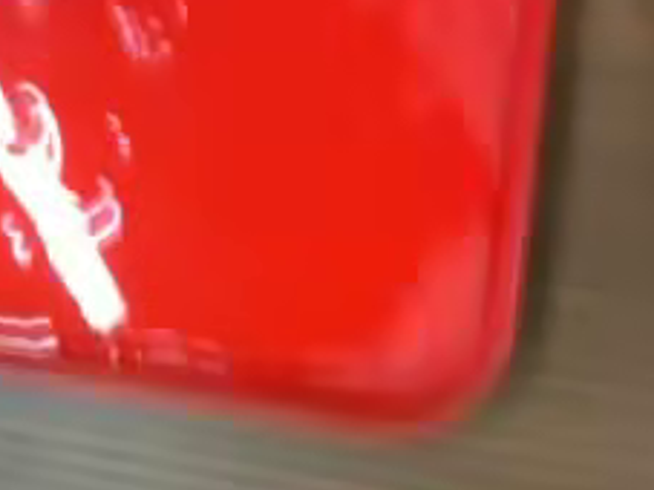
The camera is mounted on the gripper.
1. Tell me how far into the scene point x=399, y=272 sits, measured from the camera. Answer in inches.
14.0 in
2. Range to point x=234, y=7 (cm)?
38.3 cm
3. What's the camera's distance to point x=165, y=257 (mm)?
375 mm
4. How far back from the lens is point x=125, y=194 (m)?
0.382 m
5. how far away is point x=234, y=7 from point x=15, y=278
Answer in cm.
14.5 cm
